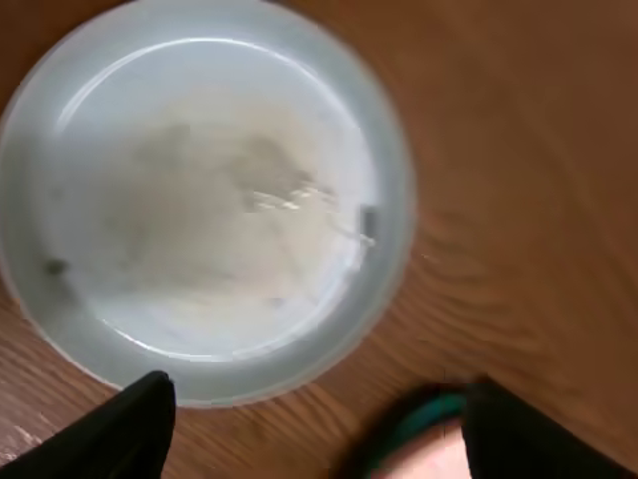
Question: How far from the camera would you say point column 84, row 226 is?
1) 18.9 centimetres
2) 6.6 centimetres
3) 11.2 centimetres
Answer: 1) 18.9 centimetres

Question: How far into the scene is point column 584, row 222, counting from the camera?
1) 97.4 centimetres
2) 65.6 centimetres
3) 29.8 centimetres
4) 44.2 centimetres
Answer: 3) 29.8 centimetres

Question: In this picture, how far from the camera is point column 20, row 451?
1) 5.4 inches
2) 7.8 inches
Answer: 2) 7.8 inches

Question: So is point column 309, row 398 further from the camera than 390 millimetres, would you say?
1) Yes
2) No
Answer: 2) No

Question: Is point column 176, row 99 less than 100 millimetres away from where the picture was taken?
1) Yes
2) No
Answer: 2) No

